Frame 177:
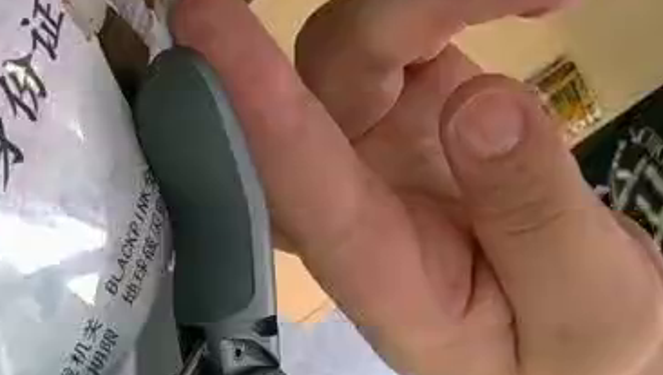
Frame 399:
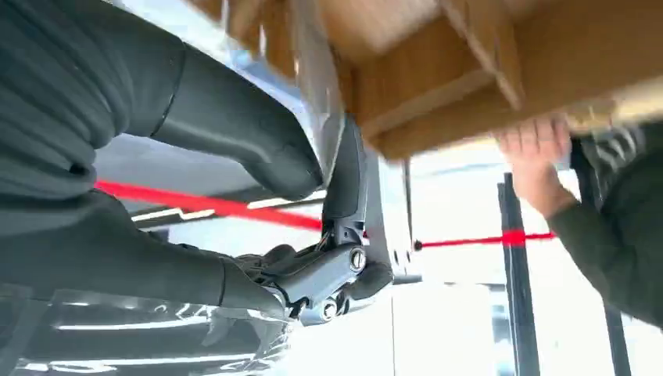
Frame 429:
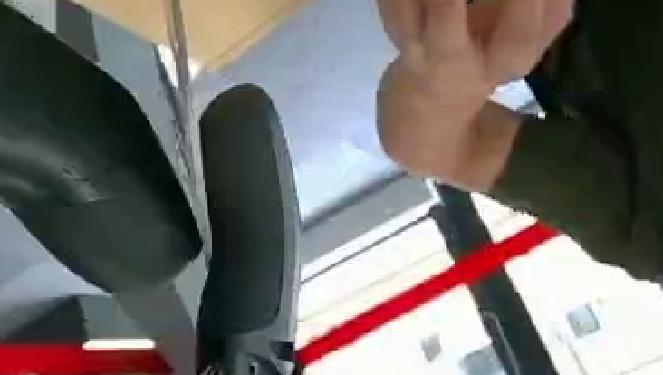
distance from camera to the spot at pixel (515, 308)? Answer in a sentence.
Measured from the camera, the spot at pixel (515, 308) is 339 centimeters away.
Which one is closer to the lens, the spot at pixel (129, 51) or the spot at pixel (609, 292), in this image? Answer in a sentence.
Between the spot at pixel (129, 51) and the spot at pixel (609, 292), the lens is nearest to the spot at pixel (129, 51).
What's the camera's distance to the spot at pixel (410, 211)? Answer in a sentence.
The distance between the lens and the spot at pixel (410, 211) is 355 centimeters.
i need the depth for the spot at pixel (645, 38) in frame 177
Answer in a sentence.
The distance from the camera to the spot at pixel (645, 38) in frame 177 is 54 centimeters.
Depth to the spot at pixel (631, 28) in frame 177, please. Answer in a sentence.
The camera sees the spot at pixel (631, 28) in frame 177 at a depth of 53 centimeters.
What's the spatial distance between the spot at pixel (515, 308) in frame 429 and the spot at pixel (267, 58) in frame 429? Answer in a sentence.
The actual distance between the spot at pixel (515, 308) in frame 429 and the spot at pixel (267, 58) in frame 429 is close to 174 centimeters.
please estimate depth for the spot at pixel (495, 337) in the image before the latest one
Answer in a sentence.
The camera sees the spot at pixel (495, 337) in the image before the latest one at a depth of 305 centimeters.
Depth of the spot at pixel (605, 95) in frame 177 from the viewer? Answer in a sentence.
The estimated depth of the spot at pixel (605, 95) in frame 177 from the camera is 58 centimeters.
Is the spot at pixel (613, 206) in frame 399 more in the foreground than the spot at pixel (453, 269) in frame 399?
yes
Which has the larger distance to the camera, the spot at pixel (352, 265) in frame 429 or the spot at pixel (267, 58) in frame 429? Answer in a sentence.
Of the pair the spot at pixel (352, 265) in frame 429 and the spot at pixel (267, 58) in frame 429, the one farther out is the spot at pixel (352, 265) in frame 429.
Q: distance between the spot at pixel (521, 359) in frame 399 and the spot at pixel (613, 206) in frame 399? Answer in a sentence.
The distance of the spot at pixel (521, 359) in frame 399 from the spot at pixel (613, 206) in frame 399 is about 260 centimeters.
